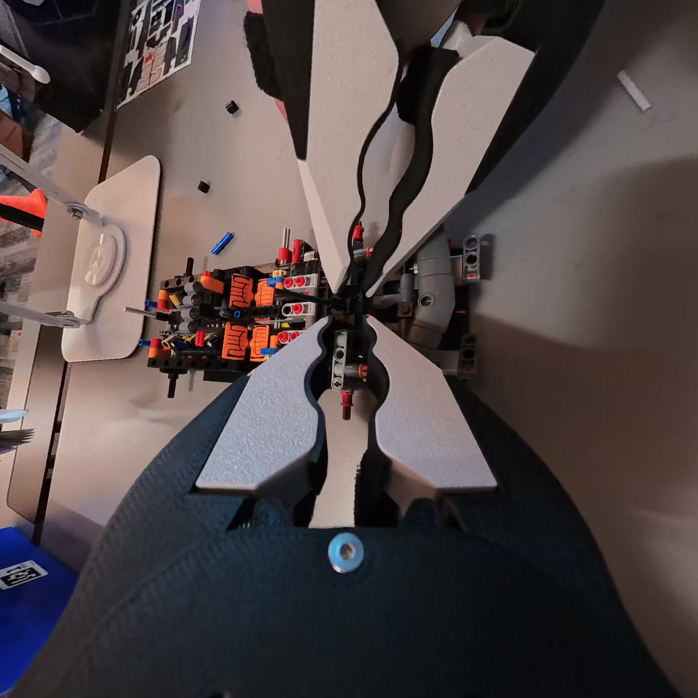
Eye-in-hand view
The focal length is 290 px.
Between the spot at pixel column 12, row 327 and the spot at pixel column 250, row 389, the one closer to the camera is the spot at pixel column 250, row 389.
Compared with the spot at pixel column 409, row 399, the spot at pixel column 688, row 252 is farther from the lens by 3.6 cm.
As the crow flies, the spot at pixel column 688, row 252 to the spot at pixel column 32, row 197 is 365.2 cm.
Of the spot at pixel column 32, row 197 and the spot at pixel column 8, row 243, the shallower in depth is the spot at pixel column 32, row 197.
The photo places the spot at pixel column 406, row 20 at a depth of 9.4 cm.
